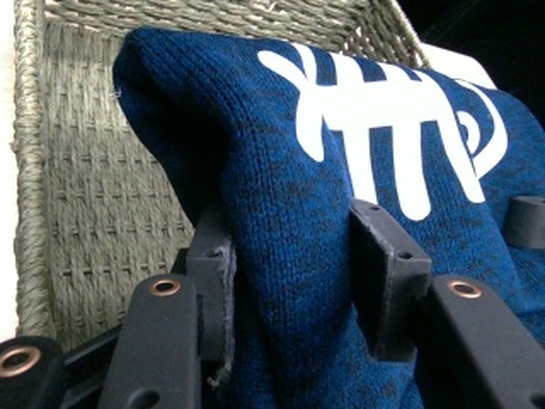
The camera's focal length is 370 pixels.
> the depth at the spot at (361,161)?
About 13.0 cm
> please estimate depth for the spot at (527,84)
About 131.3 cm
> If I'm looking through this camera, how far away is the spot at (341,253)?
About 8.7 cm
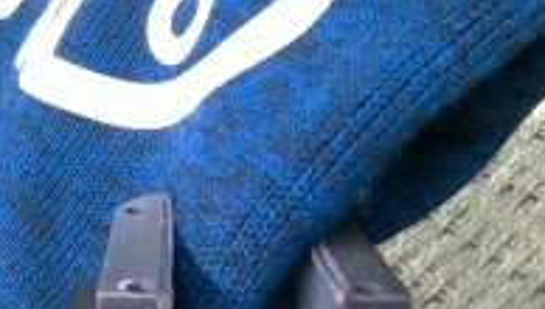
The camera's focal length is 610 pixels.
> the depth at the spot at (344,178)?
About 8.2 cm
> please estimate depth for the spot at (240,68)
About 9.5 cm
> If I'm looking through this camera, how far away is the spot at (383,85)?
About 8.3 cm
